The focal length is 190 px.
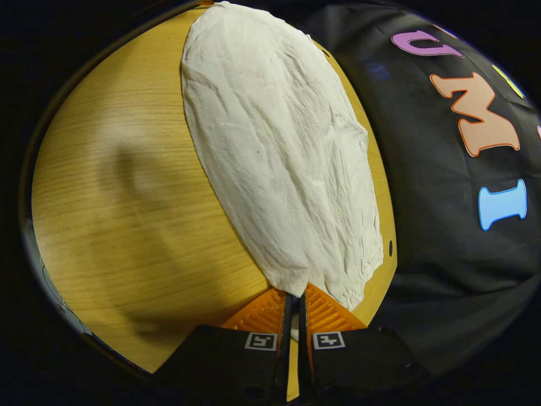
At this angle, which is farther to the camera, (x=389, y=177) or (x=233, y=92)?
(x=389, y=177)

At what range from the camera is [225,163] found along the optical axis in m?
0.12

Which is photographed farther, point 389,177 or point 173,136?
point 389,177

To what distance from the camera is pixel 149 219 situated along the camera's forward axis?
0.278 ft

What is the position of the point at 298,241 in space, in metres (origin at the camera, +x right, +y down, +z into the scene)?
(0.024, 0.037, 0.151)

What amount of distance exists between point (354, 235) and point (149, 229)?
0.23 metres

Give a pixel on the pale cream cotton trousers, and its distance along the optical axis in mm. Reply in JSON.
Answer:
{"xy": [280, 152], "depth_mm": 159}

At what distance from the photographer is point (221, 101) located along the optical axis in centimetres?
11.6

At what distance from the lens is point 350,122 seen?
32.1cm

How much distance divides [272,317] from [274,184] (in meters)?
0.11

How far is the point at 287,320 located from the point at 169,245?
8.4 cm

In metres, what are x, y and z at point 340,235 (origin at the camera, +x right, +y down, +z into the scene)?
(0.085, 0.046, 0.207)

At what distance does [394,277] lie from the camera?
1.915 ft

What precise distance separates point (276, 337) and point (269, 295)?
5.6cm

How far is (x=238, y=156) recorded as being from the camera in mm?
125

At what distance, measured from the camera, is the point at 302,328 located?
0.08 metres

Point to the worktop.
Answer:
(128,197)

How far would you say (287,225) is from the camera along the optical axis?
146mm

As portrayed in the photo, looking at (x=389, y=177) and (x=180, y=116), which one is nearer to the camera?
(x=180, y=116)

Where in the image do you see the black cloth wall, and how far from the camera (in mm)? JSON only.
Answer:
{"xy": [438, 226], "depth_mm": 429}
